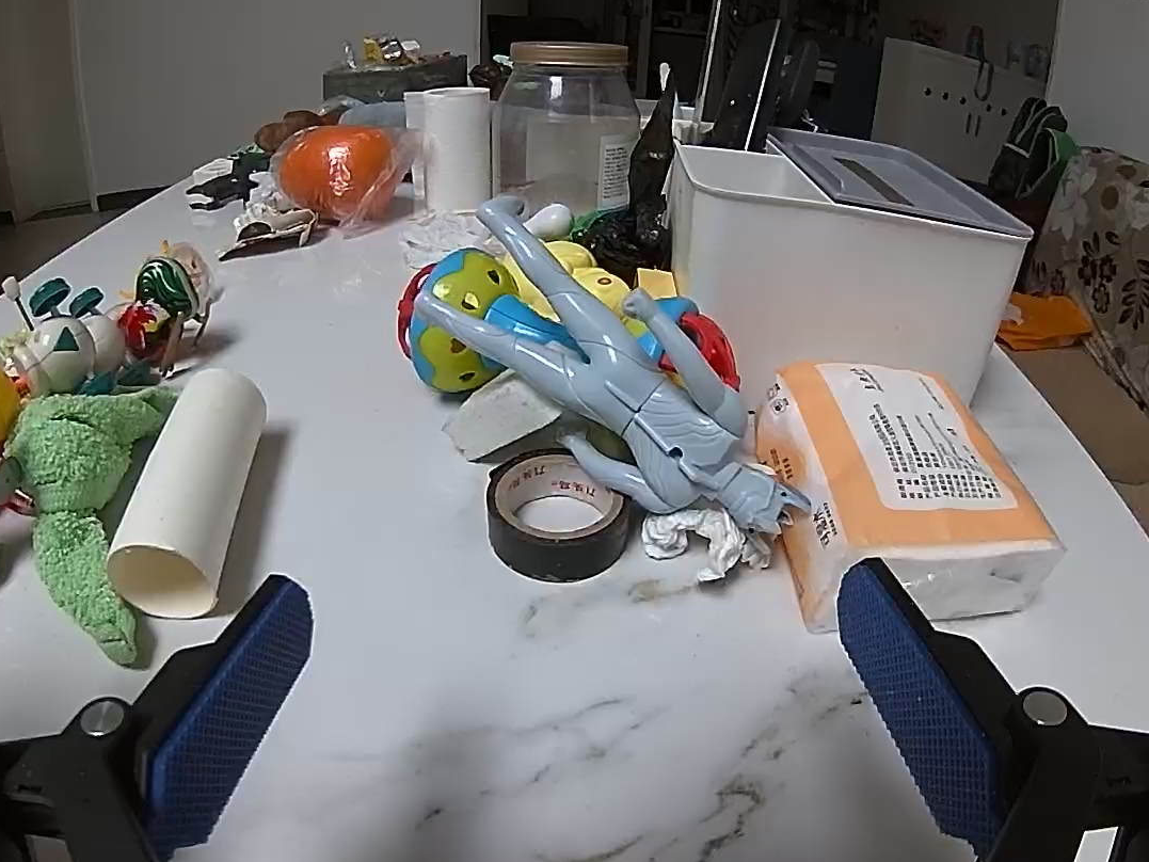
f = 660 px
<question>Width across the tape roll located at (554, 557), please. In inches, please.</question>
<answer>about 1.9 in</answer>
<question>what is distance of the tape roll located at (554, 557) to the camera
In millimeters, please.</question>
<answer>about 207 mm</answer>
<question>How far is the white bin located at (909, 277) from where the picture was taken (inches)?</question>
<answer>about 9.8 in</answer>
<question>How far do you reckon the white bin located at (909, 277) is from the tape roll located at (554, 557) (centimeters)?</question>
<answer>about 18.5 cm</answer>
